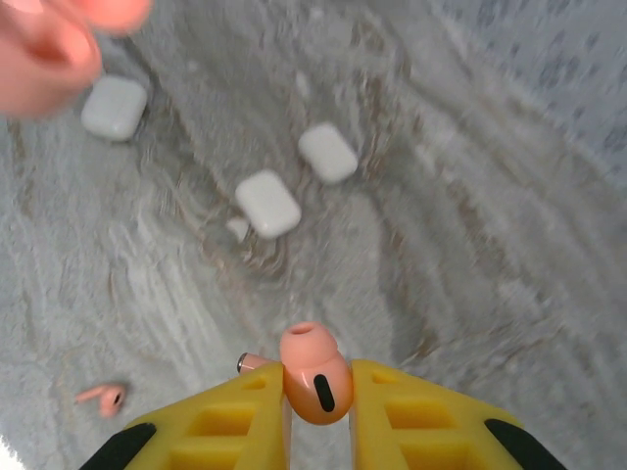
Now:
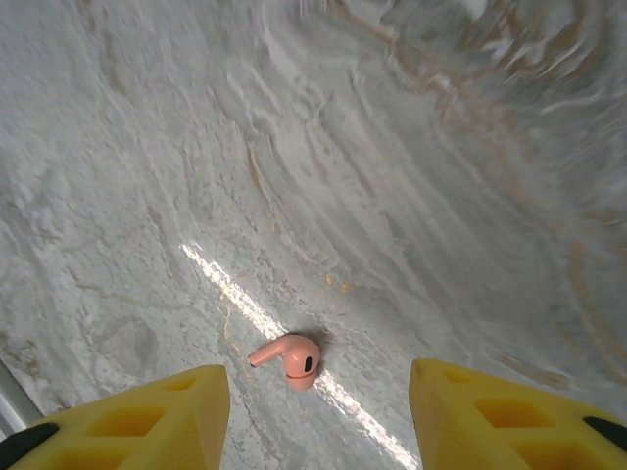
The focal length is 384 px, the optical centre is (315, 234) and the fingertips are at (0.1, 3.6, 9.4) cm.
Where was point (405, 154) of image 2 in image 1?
[197, 293]
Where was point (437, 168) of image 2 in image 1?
[210, 303]
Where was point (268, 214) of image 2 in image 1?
[113, 311]
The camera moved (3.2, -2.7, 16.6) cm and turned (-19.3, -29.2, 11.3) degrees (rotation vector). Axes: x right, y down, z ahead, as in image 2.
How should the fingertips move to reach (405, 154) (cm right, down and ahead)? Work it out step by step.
In image 1: (197, 293)
Lens distortion: small
With the camera's turn undone = (197, 293) rotated by (19.3, 29.2, -11.3) degrees = (399, 162)
Shift in y = 162 - 154 = 8 px, too small to triangulate
Depth ≈ 15.3 cm
Right of the camera = (x - centre x) × depth / focal length = (405 - 315) × 15.3 / 384 = 3.6 cm
Down from the camera = (y - centre y) × depth / focal length = (154 - 234) × 15.3 / 384 = -3.2 cm
From the fingertips = (right, down, depth) - fingertips = (3.6, -3.2, 15.3) - (0.1, 3.6, 9.4) = (3.5, -6.8, 5.9) cm
Between the fingers? no
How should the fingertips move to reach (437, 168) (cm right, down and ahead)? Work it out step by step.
In image 1: (210, 303)
Lens distortion: small, but there's too little parallax to triangulate reliably
Depth ≈ 15.0 cm
Right of the camera = (x - centre x) × depth / focal length = (437 - 315) × 15.0 / 384 = 4.8 cm
Down from the camera = (y - centre y) × depth / focal length = (168 - 234) × 15.0 / 384 = -2.6 cm
From the fingertips = (right, down, depth) - fingertips = (4.8, -2.6, 15.0) - (0.1, 3.6, 9.4) = (4.7, -6.2, 5.6) cm
Between the fingers? no
